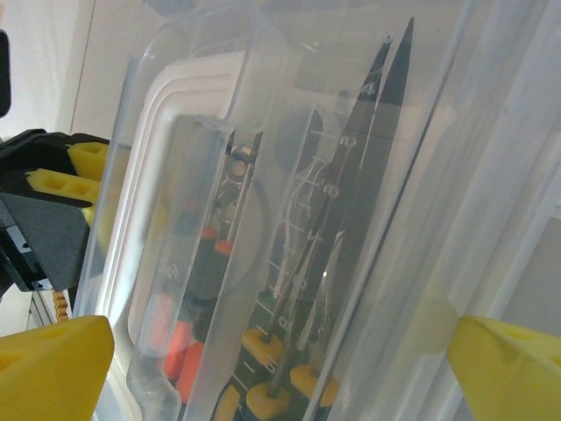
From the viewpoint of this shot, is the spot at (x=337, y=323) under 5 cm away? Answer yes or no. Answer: no
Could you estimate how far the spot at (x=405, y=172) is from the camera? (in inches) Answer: 5.1 in
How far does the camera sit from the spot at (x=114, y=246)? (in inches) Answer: 6.3 in
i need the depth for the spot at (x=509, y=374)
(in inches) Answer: 2.9 in
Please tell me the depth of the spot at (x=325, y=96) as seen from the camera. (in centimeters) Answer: 16.2 cm
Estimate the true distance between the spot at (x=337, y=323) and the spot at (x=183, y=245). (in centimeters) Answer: 8.2 cm
